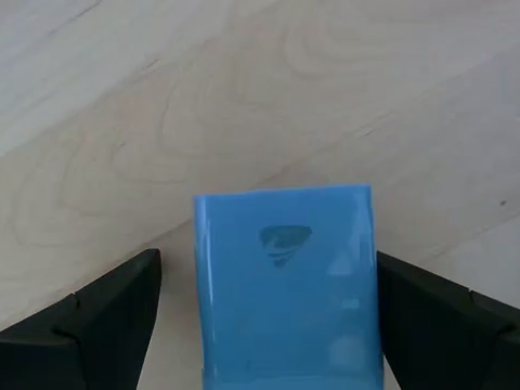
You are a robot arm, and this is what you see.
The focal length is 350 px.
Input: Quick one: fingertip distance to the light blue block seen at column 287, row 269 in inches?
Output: 1
